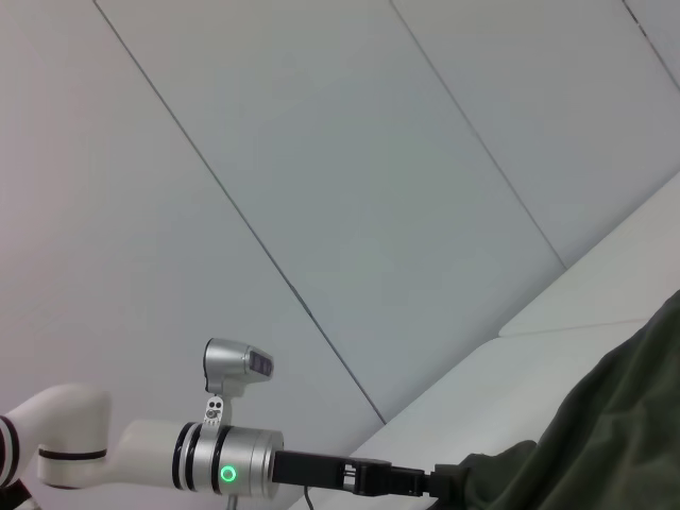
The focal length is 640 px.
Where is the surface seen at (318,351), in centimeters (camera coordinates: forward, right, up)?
(92.9, -4.0, -13.3)

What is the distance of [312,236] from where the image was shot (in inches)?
37.29

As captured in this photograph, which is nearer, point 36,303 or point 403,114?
point 36,303

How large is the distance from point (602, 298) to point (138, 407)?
61.2 cm

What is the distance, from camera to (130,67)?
890 millimetres

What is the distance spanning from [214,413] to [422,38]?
2.346 feet

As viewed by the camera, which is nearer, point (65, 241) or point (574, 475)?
point (574, 475)

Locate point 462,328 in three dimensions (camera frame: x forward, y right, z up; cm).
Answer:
(100.6, 18.2, -10.9)

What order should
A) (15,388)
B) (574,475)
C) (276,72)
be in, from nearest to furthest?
(574,475) < (15,388) < (276,72)

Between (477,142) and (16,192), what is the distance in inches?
26.89

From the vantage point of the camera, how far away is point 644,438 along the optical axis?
463mm

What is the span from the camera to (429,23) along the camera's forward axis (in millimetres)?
1048

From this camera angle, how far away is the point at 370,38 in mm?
1011

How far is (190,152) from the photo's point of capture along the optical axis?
2.970ft

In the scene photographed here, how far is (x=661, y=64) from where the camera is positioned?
3.898ft

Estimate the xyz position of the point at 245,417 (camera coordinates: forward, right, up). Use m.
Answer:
(0.885, -0.137, -0.217)

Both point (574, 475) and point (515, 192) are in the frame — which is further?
point (515, 192)

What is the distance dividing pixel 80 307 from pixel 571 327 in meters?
0.621

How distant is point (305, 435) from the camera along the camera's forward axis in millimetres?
907

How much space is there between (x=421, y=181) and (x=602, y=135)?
36.6 cm

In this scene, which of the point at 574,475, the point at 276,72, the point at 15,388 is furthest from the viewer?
the point at 276,72

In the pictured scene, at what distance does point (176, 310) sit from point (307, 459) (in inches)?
15.29

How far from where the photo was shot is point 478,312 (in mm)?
1018
